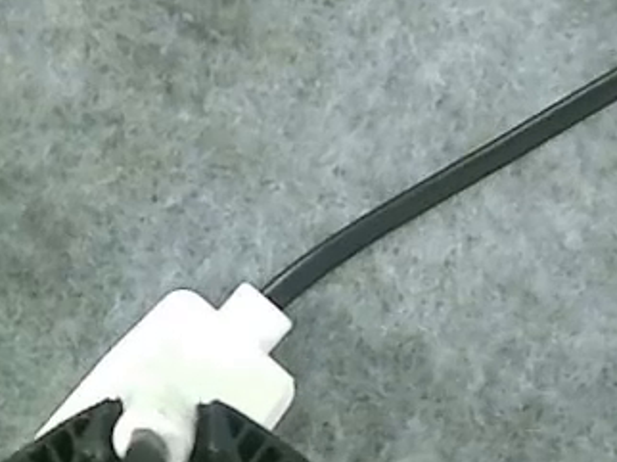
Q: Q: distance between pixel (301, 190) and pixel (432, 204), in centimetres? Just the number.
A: 2.3
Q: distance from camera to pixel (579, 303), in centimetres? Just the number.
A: 16.1
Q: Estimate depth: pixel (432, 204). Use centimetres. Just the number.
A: 16.0
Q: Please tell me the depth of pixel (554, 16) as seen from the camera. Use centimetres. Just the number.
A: 16.1
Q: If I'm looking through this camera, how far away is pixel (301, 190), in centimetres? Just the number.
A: 15.8
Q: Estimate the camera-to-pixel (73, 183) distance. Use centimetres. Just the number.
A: 15.5
